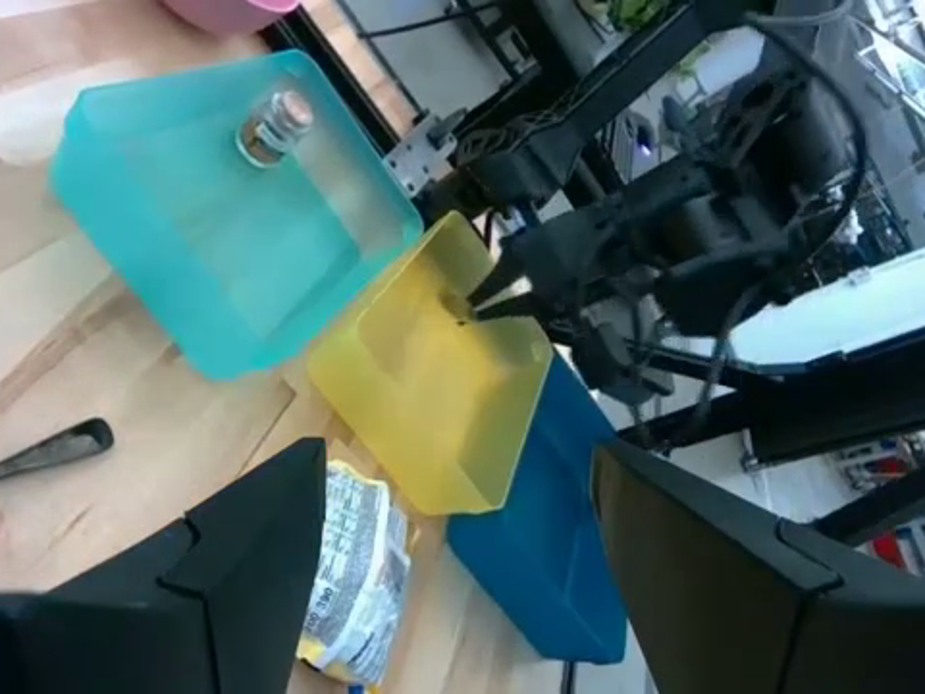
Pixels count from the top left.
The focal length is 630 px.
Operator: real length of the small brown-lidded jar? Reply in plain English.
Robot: In the real world, the longest dimension of the small brown-lidded jar is about 6.7 cm.
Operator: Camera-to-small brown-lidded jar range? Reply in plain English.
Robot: From the lens, the small brown-lidded jar is about 48.7 cm away.
